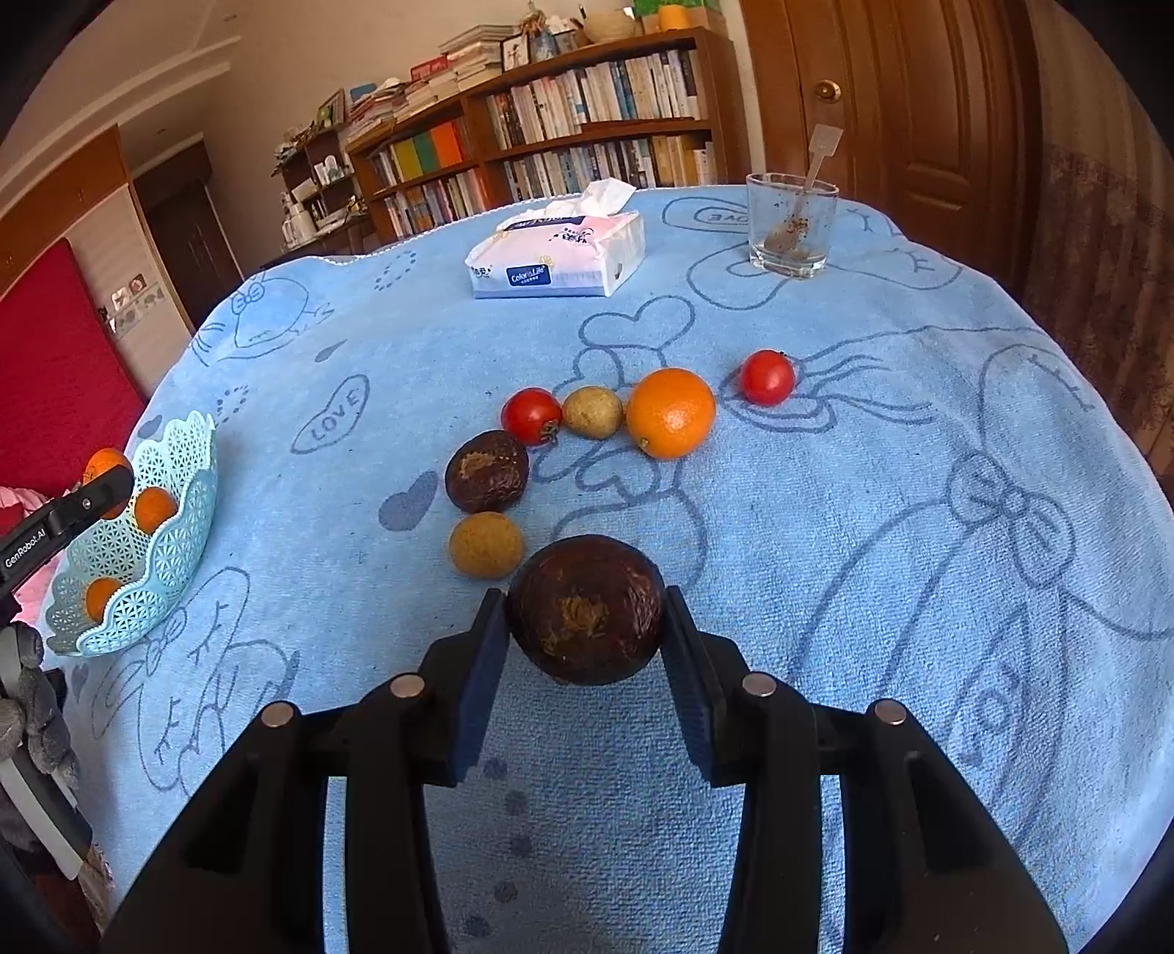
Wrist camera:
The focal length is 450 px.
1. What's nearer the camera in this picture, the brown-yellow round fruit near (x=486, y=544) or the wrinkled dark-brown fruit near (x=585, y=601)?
The wrinkled dark-brown fruit sits closer.
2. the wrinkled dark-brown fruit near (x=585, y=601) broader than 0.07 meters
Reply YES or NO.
NO
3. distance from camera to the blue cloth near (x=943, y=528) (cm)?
The depth is 13.9 centimeters.
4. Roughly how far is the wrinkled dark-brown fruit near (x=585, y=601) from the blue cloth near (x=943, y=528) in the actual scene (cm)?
About 15.0 centimeters apart.
